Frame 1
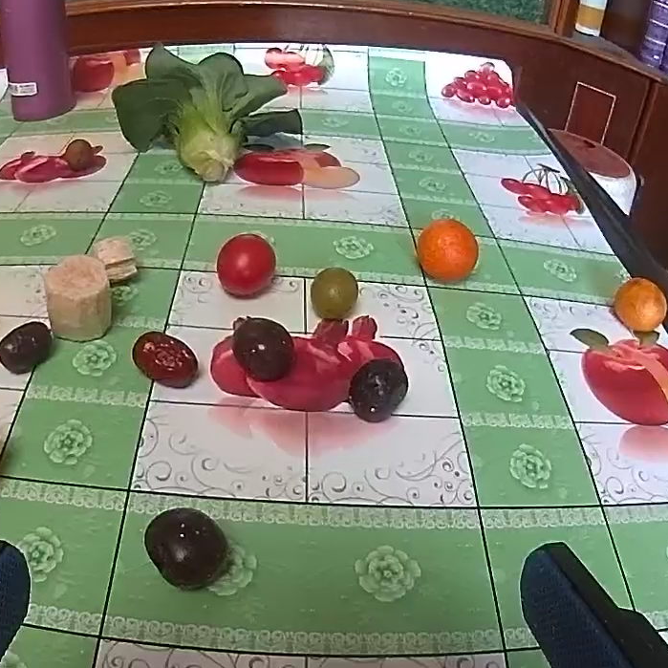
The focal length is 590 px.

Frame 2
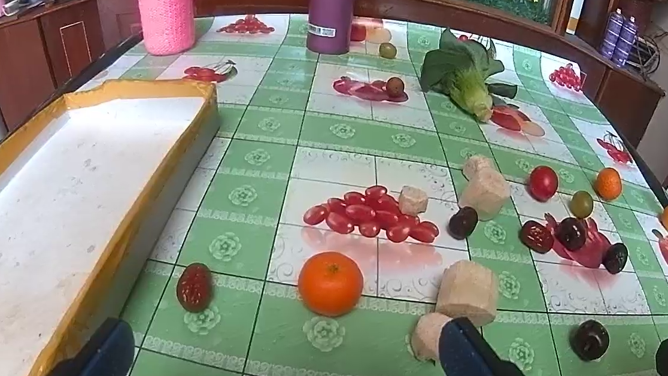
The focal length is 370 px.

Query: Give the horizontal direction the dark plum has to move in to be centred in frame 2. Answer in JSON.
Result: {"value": "left"}
